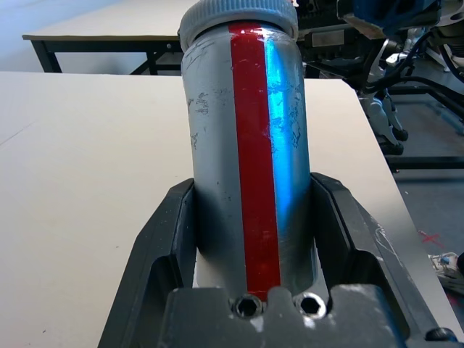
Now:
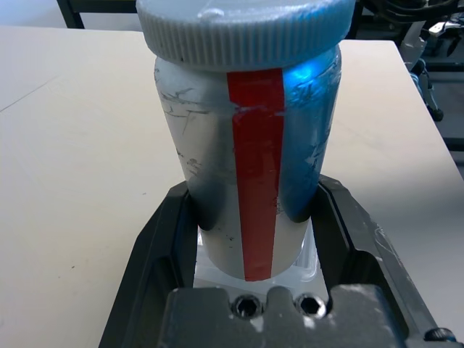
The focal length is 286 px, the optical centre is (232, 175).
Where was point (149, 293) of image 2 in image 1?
on the gripper
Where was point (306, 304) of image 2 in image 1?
on the gripper
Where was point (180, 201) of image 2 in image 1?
on the gripper
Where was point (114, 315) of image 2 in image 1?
on the gripper
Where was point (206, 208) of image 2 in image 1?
on the gripper
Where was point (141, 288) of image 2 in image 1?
on the gripper
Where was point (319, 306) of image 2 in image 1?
on the gripper
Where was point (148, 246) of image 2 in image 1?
on the gripper
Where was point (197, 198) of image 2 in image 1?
on the gripper
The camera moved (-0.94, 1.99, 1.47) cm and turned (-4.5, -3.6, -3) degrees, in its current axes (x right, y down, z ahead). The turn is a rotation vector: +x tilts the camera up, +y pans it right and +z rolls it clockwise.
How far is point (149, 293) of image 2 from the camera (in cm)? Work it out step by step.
In image 1: it moves with the camera, so can't triangulate
Depth ≈ 7.1 cm
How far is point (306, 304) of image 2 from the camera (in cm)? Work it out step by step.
In image 1: it moves with the camera, so can't triangulate
Depth ≈ 6.0 cm
